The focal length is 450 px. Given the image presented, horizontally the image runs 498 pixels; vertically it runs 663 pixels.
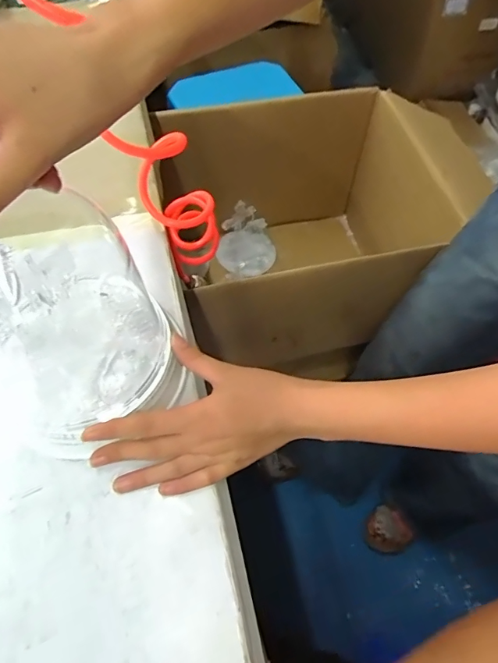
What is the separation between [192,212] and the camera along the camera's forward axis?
53.3 cm

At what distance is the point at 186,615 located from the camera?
29.0 cm

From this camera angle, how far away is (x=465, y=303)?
1.825ft

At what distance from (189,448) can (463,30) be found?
5.557ft

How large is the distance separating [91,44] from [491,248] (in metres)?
0.47

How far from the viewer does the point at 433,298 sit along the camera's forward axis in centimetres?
59.4

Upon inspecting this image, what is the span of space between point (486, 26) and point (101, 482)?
1.77m

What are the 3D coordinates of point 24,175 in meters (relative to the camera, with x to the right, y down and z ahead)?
(-0.101, -0.070, 0.202)

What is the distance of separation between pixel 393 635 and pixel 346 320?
611 millimetres

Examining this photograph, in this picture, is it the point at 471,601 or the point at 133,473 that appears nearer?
the point at 133,473

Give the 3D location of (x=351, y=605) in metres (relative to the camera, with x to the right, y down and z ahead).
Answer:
(0.201, 0.538, 0.881)

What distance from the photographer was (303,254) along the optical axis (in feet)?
3.30

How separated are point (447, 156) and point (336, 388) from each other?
702 mm

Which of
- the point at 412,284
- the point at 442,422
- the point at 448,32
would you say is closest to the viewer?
the point at 442,422

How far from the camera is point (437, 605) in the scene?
2.864 feet

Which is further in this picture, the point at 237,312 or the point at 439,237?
the point at 439,237

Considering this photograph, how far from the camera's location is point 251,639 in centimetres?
28.7

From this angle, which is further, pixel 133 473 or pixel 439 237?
pixel 439 237

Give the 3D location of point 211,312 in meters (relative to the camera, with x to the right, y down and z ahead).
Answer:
(-0.051, -0.026, 0.603)

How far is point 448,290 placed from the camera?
570 millimetres

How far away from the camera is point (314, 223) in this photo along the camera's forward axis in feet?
3.40

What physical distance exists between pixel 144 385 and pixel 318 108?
670 mm

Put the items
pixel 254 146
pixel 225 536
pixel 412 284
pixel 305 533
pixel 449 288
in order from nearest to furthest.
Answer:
pixel 225 536
pixel 449 288
pixel 412 284
pixel 254 146
pixel 305 533
